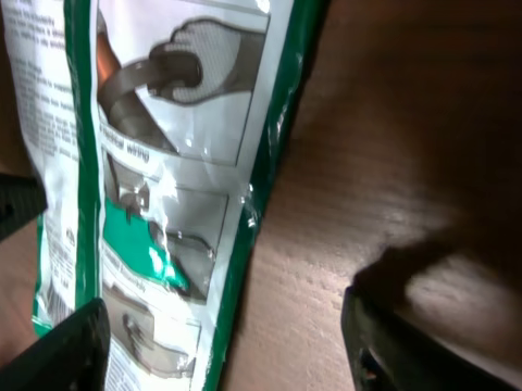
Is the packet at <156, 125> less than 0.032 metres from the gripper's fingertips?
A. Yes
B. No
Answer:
B.
